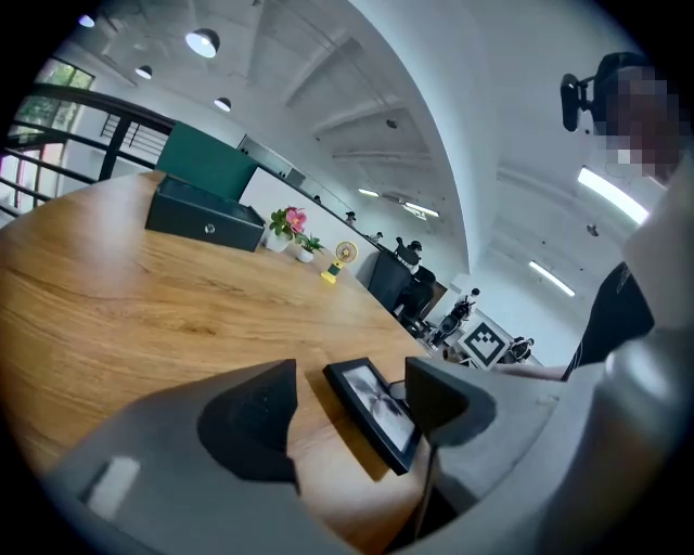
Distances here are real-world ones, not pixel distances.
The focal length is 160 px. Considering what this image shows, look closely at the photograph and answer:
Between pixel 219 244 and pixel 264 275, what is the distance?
12.3 cm

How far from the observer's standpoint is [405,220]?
17.146 feet

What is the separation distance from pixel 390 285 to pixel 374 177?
4.95m

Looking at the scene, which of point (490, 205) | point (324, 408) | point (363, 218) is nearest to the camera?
point (324, 408)

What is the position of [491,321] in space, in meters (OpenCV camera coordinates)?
(3.740, 1.096, 3.407)

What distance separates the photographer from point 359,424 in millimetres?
156

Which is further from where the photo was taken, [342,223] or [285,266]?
[342,223]

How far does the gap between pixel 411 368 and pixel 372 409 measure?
163 millimetres

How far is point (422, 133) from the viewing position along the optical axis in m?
1.13

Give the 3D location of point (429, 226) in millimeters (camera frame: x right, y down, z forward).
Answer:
(2602, -1719, 4786)

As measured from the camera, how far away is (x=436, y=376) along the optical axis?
5.7 centimetres

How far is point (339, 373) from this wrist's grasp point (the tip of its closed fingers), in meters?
0.13

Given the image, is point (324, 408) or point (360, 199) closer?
point (324, 408)

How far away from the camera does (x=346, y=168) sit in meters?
5.40

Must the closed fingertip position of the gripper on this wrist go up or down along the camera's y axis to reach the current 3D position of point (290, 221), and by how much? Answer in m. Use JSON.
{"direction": "up", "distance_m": 0.208}

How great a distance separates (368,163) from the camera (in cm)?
434.9

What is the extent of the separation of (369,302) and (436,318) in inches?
182.26

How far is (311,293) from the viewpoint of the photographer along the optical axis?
0.39 metres

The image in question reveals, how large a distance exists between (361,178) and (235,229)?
635.0 centimetres

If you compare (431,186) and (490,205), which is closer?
(490,205)

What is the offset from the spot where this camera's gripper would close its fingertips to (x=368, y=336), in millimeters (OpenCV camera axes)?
(39, 84, 269)

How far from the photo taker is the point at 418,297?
1.79 m

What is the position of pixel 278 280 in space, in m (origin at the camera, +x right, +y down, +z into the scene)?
(-0.155, 0.001, 0.345)

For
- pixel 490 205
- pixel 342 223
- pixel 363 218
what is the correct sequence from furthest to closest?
pixel 363 218 → pixel 490 205 → pixel 342 223

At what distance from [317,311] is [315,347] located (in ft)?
0.34

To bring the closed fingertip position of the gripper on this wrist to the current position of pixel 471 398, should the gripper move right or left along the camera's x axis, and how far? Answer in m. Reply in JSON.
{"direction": "right", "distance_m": 0.032}

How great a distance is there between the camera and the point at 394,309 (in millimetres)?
1975
